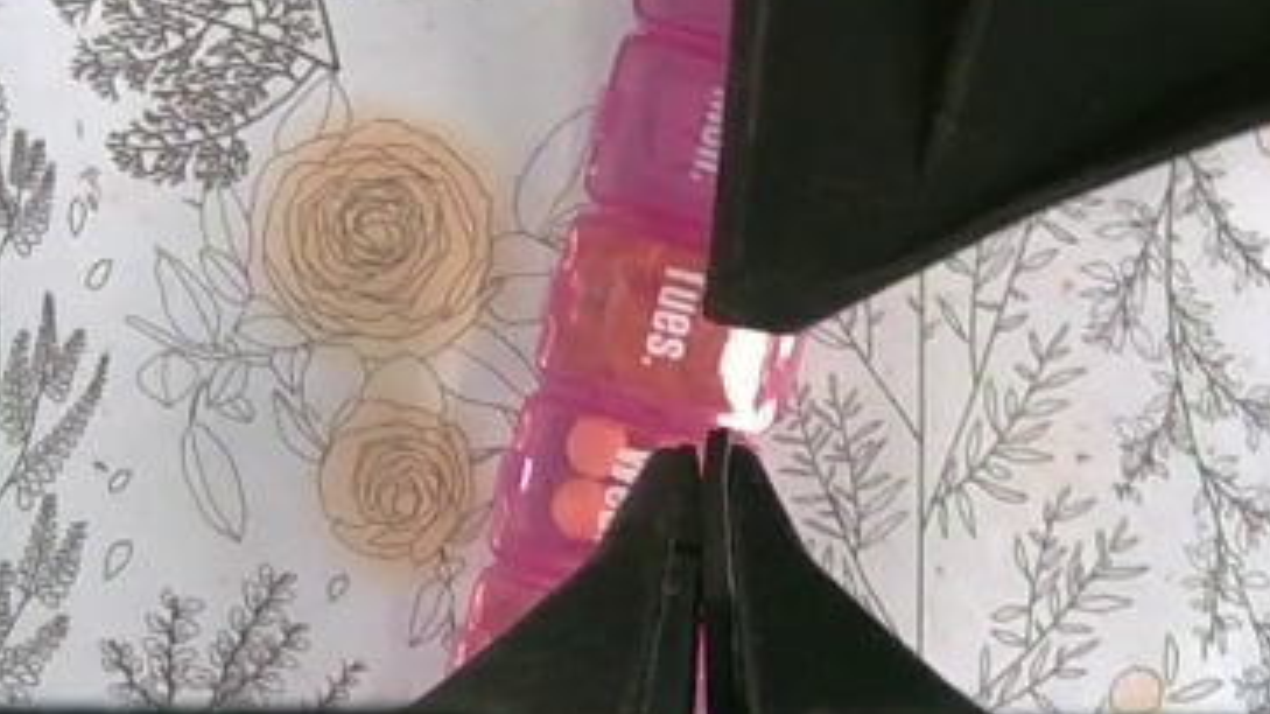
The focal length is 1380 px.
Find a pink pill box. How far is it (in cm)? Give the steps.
Position in the image: (659, 127)
Opposite edges: (645, 211), (679, 43)
Apparent size = sqrt((679 - 645)^2 + (211 - 43)^2) = 171 px
Physical size: about 2.6 cm
Depth = focal length * physical size / apparent size = 1380 * 2.6 / 171 = 21.0 cm
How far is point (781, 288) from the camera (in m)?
0.17
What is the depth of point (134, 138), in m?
0.23
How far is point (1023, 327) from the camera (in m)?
0.24
